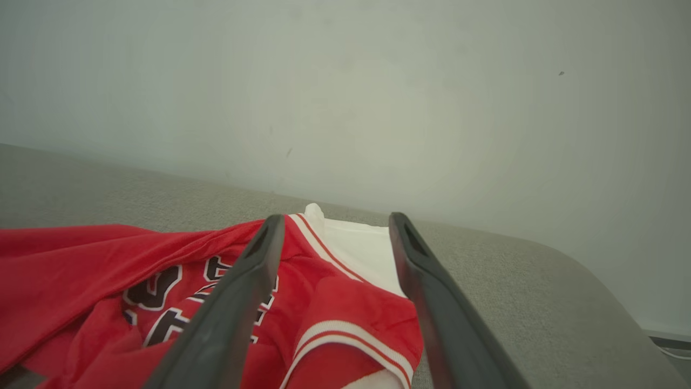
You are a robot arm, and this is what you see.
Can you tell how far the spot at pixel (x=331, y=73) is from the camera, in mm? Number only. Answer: 381
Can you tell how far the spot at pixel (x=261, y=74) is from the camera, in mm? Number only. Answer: 391
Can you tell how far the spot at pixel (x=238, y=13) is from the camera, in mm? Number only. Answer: 352
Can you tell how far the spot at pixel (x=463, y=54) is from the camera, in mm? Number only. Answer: 349
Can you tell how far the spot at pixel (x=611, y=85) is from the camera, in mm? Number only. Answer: 340
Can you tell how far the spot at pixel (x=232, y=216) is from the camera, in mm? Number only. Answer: 296
